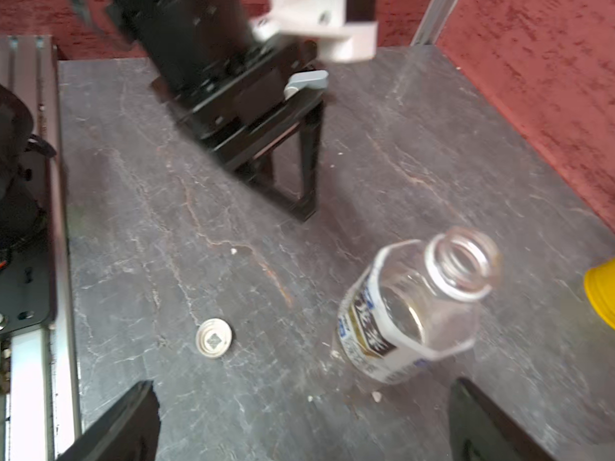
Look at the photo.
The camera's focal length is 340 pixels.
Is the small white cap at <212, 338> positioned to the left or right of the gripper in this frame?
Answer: Left
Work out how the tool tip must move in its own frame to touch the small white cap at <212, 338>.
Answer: Left: 8.1 cm, then down: 15.0 cm, then forward: 16.4 cm
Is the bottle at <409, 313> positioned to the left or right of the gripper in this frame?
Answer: Right
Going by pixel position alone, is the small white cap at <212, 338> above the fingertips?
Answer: Yes
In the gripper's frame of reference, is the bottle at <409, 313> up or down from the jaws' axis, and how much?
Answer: Down: 4.3 cm
